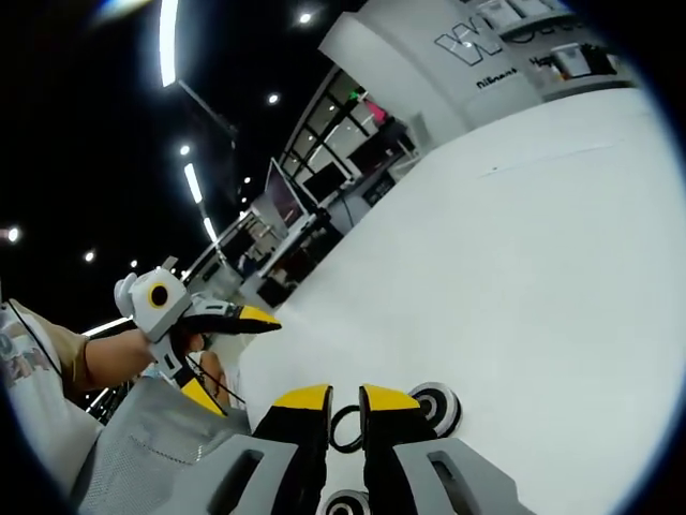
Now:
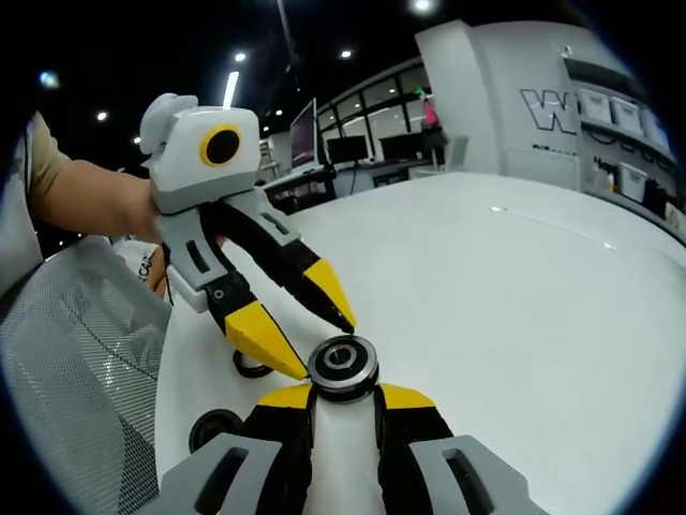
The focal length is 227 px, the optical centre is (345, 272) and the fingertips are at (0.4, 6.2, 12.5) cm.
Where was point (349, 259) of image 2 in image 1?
[370, 291]
